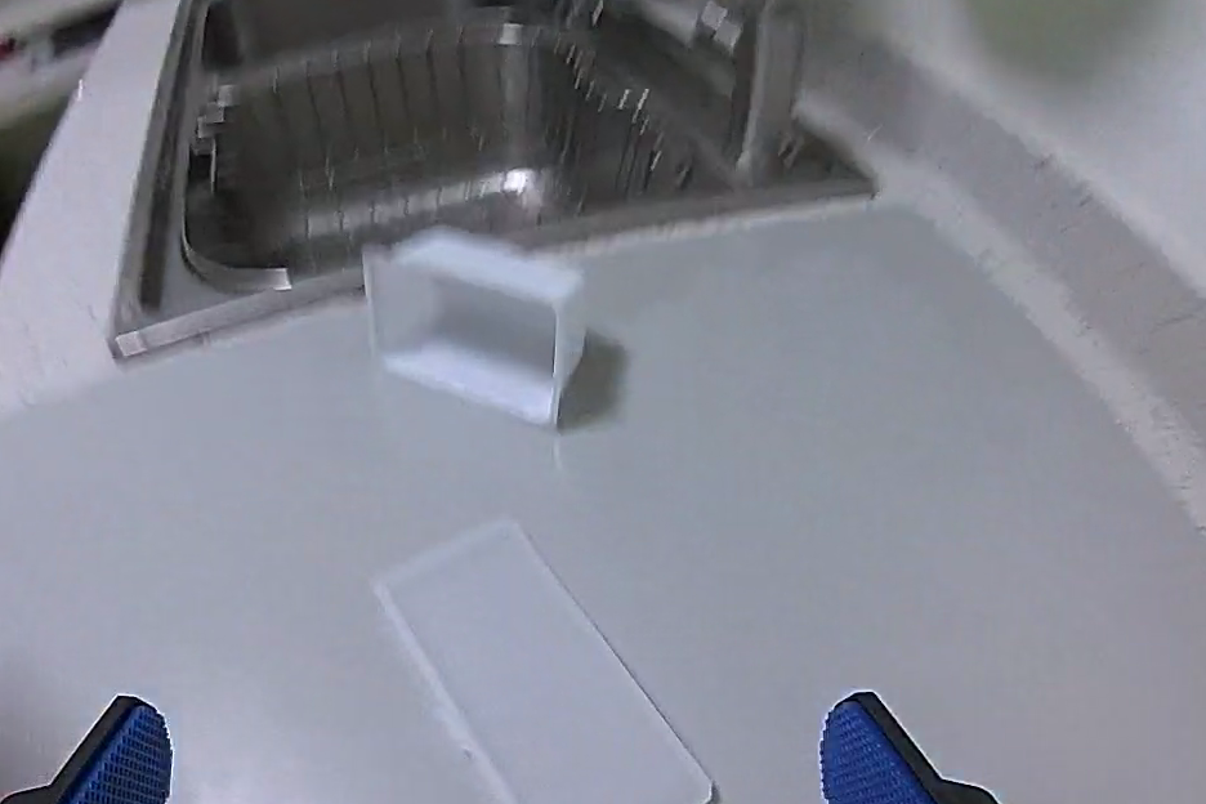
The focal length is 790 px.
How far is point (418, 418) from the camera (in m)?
0.289
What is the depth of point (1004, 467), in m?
0.256
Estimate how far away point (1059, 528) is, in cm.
23.7
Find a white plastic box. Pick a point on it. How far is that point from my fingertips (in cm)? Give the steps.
Where the fingertips would meet: pixel (504, 710), depth: about 12.9 cm
White plastic box: pixel (479, 330), depth: about 28.4 cm
Ahead = object depth - fingertip depth = 28.4 - 12.9 = 15.5 cm
Right of the fingertips: about -0.8 cm
Down from the fingertips: about -9.5 cm
Distance = sqrt(ahead^2 + right^2 + down^2) = sqrt(15.5^2 + (-0.8)^2 + (-9.5)^2) = 18.2 cm
